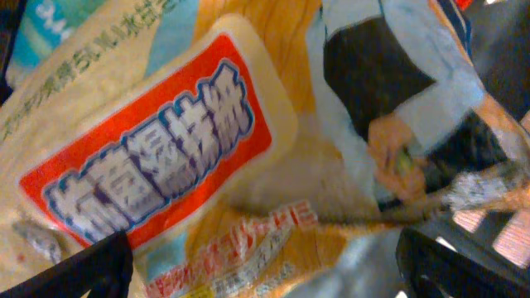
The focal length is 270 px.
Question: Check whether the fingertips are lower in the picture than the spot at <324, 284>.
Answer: No.

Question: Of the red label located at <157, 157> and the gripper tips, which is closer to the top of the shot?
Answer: The red label located at <157, 157>.

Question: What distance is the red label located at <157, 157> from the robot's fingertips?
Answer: Around 4.7 centimetres.

